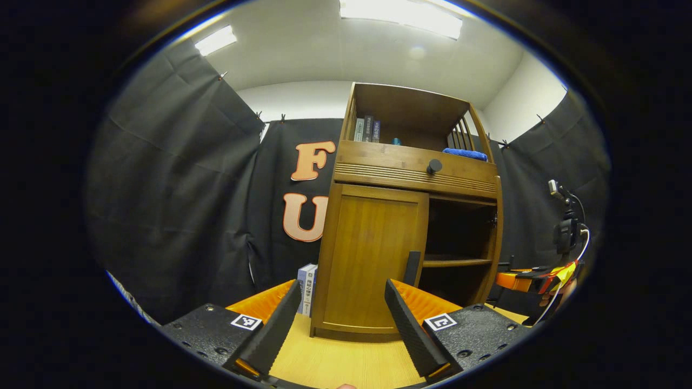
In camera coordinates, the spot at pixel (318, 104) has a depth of 187.6 centimetres.
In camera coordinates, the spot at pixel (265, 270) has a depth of 97.6 centimetres.
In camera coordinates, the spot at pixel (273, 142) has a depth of 114.9 centimetres.
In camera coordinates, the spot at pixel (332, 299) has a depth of 40.7 centimetres.
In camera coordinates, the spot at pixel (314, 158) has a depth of 106.8 centimetres.
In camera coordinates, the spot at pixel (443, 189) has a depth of 44.4 centimetres.
